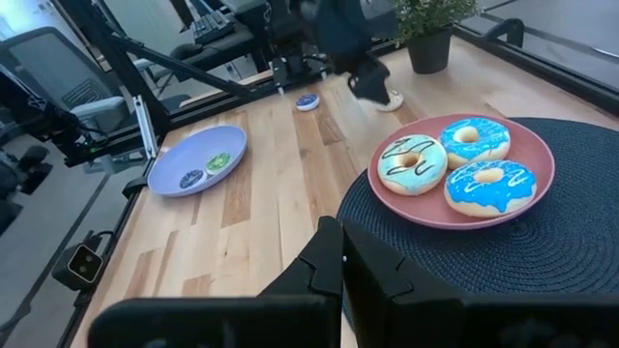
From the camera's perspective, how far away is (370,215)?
14.71 inches

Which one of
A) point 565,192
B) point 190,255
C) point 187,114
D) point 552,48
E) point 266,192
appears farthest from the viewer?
point 552,48

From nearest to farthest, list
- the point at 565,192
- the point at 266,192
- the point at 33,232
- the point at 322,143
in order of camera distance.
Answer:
the point at 565,192 < the point at 266,192 < the point at 322,143 < the point at 33,232

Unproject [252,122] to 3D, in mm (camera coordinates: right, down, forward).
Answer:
(-124, -114, 671)

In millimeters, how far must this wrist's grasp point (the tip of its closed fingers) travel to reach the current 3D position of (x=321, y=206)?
308

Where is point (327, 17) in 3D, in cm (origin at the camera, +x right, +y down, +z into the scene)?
(1.8, -18.0, 35.6)

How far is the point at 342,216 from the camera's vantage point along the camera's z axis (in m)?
0.39

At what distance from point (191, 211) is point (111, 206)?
2191 mm

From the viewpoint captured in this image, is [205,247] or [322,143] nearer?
[205,247]

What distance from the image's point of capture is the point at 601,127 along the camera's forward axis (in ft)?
1.22

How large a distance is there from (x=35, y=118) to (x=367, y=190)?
0.77 metres

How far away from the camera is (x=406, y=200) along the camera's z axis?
361 millimetres

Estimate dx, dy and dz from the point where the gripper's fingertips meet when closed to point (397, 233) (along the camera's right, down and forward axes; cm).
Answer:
(8.3, 4.5, 23.3)

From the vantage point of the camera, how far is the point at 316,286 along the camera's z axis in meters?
0.06

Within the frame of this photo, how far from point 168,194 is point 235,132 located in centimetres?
17.1

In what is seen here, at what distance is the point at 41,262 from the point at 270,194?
7.749 ft

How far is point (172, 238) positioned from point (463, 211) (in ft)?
1.28

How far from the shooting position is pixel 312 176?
470mm

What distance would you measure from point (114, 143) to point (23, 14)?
2.29m

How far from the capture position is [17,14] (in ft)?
7.08

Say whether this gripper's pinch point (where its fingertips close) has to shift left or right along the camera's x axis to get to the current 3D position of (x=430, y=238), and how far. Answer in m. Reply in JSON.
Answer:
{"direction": "right", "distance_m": 0.114}

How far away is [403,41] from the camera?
0.54m

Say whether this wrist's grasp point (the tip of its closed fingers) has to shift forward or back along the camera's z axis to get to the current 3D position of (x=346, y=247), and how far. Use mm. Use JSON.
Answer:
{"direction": "back", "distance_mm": 23}

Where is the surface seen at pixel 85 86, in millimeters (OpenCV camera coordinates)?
(-1273, -502, 1752)

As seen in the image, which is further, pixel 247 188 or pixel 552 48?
pixel 552 48

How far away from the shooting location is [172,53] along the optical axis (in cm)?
99.1

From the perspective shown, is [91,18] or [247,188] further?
[91,18]
